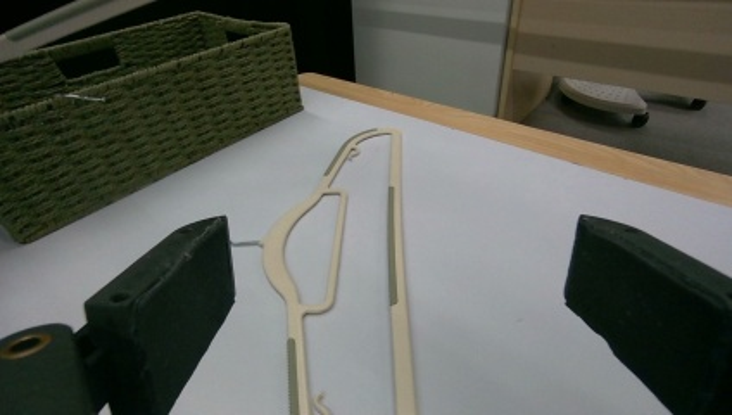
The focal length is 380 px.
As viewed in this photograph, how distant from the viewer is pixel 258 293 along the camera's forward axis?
0.984 ft

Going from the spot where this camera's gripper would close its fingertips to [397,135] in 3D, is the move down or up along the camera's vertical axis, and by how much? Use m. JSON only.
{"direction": "up", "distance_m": 0.098}

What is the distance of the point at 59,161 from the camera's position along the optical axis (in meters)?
0.37

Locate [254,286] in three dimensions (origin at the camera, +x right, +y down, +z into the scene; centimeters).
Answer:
(-9.0, 6.4, 30.6)

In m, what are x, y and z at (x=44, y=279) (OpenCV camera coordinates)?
(-0.286, 0.064, 0.332)

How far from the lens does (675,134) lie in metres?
1.56

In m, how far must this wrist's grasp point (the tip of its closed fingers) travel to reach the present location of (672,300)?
0.07

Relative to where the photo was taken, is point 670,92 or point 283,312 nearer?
point 283,312

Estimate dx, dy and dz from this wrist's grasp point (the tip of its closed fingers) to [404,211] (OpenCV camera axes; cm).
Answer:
(2.9, -0.2, 25.2)

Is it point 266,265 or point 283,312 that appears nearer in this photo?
point 283,312

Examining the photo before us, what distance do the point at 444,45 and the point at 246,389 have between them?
1560 millimetres

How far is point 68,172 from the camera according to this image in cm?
37.6

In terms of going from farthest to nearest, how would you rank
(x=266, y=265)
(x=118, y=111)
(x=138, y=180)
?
(x=138, y=180) > (x=118, y=111) > (x=266, y=265)

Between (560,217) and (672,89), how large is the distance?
46.84 inches

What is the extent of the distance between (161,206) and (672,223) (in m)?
0.49

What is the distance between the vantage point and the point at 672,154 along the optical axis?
1453mm

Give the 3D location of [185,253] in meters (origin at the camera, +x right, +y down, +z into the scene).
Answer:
(-0.035, 0.009, 0.074)

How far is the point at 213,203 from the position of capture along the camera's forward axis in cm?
40.2

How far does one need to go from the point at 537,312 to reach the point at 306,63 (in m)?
1.48

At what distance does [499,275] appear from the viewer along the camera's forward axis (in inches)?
11.55

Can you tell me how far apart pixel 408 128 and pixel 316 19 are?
121.4 cm

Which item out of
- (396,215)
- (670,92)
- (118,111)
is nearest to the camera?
(396,215)

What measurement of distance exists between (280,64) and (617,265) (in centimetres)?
50.8

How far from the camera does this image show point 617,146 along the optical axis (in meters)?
1.53

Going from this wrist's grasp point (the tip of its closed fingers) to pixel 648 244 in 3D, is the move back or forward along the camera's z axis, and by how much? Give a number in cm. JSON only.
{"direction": "back", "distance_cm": 3.6}

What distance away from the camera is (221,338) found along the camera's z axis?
0.886 ft
